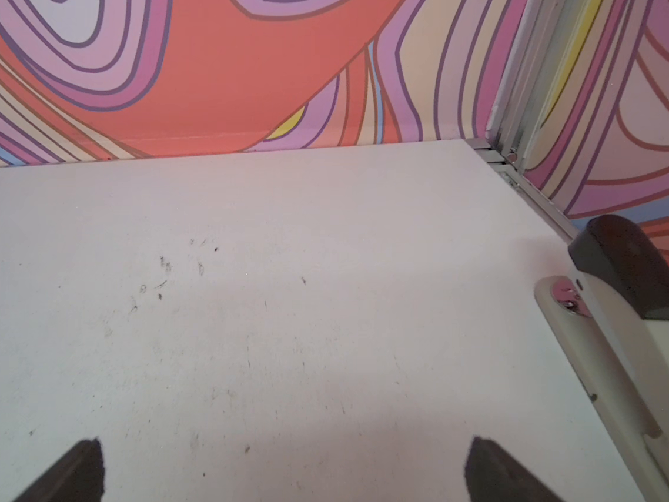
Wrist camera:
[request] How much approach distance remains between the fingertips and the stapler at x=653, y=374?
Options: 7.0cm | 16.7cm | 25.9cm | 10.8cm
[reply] 7.0cm
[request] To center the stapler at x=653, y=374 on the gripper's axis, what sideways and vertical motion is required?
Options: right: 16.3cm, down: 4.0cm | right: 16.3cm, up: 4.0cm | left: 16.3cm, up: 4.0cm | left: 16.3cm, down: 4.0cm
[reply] right: 16.3cm, down: 4.0cm
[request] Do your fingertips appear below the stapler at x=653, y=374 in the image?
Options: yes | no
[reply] yes
